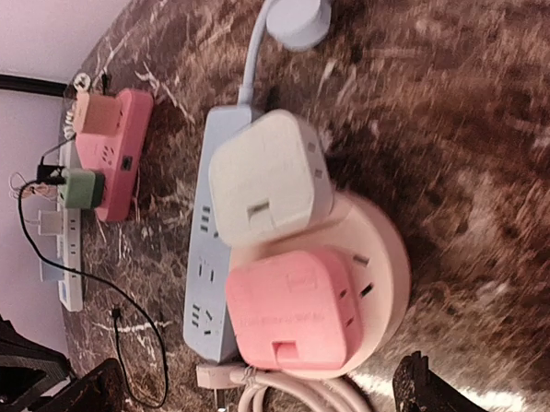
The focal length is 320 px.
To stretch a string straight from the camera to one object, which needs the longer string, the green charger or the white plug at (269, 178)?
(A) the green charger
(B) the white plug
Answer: (A)
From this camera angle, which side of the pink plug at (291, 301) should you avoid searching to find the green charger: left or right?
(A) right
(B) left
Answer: (A)
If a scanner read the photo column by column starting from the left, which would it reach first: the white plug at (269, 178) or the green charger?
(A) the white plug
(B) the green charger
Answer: (B)
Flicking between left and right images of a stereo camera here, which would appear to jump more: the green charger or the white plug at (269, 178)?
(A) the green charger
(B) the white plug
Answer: (B)
